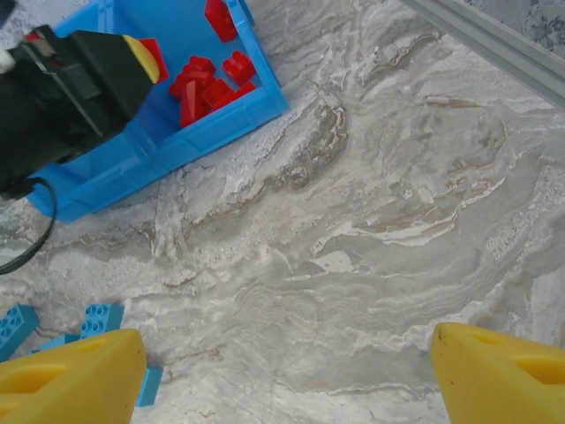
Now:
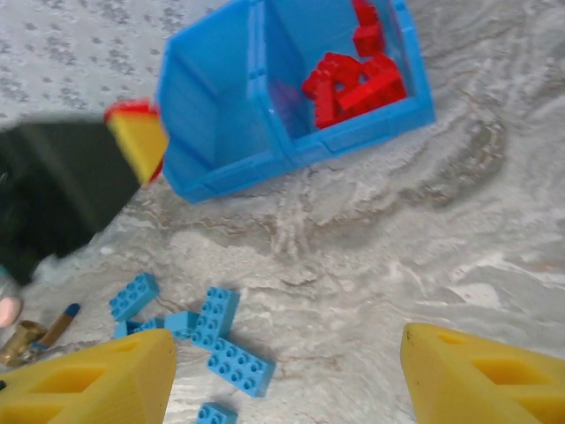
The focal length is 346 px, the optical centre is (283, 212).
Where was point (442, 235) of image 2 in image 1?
[302, 213]
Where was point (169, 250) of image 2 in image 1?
[48, 276]
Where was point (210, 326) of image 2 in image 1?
hidden
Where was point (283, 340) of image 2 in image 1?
[168, 343]
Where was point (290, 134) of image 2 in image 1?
[153, 137]
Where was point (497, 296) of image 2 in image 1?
[349, 260]
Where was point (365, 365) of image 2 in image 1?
[244, 349]
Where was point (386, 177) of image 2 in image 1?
[252, 167]
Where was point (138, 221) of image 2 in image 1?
[11, 251]
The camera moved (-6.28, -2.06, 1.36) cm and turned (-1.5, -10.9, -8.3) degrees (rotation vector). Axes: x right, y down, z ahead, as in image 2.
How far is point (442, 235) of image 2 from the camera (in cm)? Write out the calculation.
Same point in image 1: (302, 213)
Lens distortion: small
With the camera's turn undone = (302, 213) rotated by (1.5, 10.9, 8.3) degrees = (370, 212)
Shift in x = 370 - 442 = -72 px
Pixels from centre = 370 - 283 = 87 px
Depth = (focal length × move right - pixels from centre × move ahead) / shift = (346 × (-6.28) - 87 × 1.36) / (-72) = (-2172.88 - 118.32) / (-72) = -2291.2 / (-72) = 31.8 cm
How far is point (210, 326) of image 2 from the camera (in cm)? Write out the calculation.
Same point in image 1: hidden, so can't triangulate
Depth by eye ≈ 36.0 cm
